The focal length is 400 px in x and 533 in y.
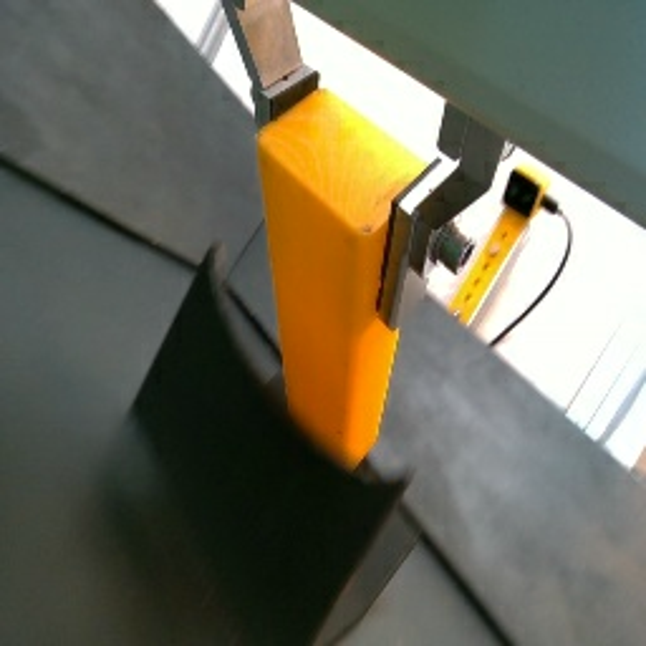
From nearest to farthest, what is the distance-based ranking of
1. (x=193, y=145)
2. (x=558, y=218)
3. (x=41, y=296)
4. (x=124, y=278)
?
1. (x=41, y=296)
2. (x=124, y=278)
3. (x=193, y=145)
4. (x=558, y=218)

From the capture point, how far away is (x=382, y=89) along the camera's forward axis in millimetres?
736

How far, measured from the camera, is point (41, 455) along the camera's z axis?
0.140 metres

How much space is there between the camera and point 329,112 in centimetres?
13.1

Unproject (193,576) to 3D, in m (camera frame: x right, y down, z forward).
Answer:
(-0.046, 0.071, 0.148)

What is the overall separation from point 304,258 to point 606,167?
8.5cm

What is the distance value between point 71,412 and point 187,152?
0.336 meters

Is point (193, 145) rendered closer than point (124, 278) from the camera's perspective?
No

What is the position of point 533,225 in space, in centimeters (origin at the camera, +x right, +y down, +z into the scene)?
(31.1, -10.7, 55.8)

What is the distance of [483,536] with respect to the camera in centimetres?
33.3

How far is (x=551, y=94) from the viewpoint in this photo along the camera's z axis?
0.206 ft

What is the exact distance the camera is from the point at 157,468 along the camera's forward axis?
177 mm

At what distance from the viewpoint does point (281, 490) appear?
148 mm

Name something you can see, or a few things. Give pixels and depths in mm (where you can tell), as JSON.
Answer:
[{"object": "dark fixture", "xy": [240, 480], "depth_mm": 158}, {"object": "yellow cable", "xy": [503, 240]}]

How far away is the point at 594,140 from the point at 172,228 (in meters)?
0.415

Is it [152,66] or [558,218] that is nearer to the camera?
[152,66]

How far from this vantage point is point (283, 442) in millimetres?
150

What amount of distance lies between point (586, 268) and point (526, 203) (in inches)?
4.19
